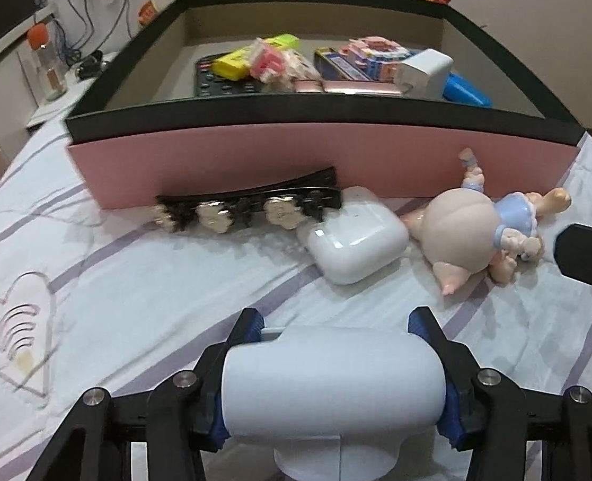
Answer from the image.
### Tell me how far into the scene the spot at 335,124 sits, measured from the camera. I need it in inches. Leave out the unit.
5.1

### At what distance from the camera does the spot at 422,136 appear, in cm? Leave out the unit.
13.4

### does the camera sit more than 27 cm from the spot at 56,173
no

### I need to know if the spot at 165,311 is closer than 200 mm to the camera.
yes

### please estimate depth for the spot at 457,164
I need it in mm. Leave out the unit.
148

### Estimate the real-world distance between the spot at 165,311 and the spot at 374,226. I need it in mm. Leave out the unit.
96

